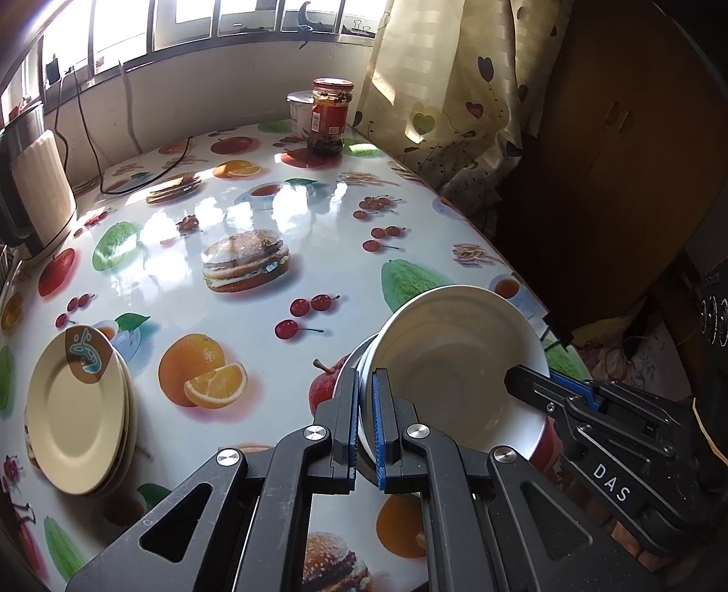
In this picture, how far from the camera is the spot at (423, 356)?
Roughly 6.3 inches.
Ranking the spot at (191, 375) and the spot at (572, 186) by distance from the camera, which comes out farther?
That would be the spot at (572, 186).
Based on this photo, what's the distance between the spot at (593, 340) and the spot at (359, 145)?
Estimated: 35.9 inches.
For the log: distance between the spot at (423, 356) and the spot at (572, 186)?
That's roughly 36.4 inches.
